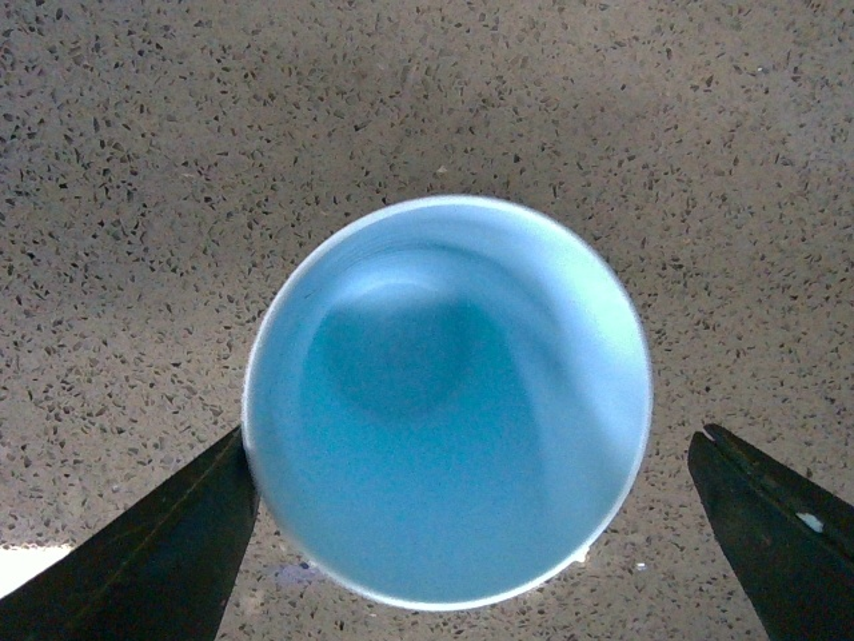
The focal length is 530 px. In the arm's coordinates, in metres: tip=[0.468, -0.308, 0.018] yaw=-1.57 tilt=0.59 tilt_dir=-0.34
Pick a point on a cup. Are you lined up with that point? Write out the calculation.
Cup: at (449, 386)
Spot straight below the gripper: (400, 397)
Gap right in the image ≈ 0.015 m
Gap up in the image ≈ 0.004 m
Image right, in the arm's axes = (cos(yaw), sin(yaw)) = (cos(-1.57), sin(-1.57)) = (0.001, -1.000)
Image up, in the arm's axes = (-sin(yaw), cos(yaw)) = (1.000, 0.001)
Move = gap right × image right + gap up × image up = 0.015 × (0.001, -1.000) + 0.004 × (1.000, 0.001) = (0.004, -0.015) m
New position = tip + move = (0.468, -0.308) + (0.004, -0.015) = (0.472, -0.323) m
Distance to move = √(0.004² + (-0.015)²) = 0.016 m
Lined up (within 0.02 m)? 0.016 < 0.02, so yes
